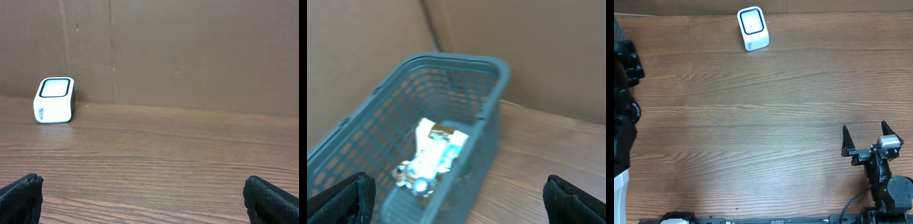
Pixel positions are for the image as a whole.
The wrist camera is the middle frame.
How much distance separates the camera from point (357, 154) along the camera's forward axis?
0.462 metres

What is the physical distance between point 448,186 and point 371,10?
1.662ft

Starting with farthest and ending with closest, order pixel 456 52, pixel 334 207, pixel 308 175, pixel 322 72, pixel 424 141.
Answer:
pixel 456 52, pixel 424 141, pixel 322 72, pixel 308 175, pixel 334 207

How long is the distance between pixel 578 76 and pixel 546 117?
167mm

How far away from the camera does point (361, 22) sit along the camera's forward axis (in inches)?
20.60

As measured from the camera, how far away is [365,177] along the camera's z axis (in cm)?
9.1

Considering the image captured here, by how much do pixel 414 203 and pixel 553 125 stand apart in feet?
1.526

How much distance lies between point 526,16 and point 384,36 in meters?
0.392

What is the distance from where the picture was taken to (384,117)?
511mm

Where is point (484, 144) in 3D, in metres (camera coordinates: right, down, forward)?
(0.057, 0.067, 0.420)

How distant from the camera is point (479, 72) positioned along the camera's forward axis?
473mm

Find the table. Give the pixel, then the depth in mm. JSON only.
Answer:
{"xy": [568, 155], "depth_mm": 547}

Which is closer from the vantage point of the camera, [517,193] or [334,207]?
[334,207]

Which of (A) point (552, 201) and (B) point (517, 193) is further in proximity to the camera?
(B) point (517, 193)

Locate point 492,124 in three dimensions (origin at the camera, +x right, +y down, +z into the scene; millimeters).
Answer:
(79, 28, 441)

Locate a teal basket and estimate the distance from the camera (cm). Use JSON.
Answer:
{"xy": [490, 81], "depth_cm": 47.2}

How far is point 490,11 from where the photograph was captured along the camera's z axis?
0.531 meters

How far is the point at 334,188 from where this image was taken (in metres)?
0.074

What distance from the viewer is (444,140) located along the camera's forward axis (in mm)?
585
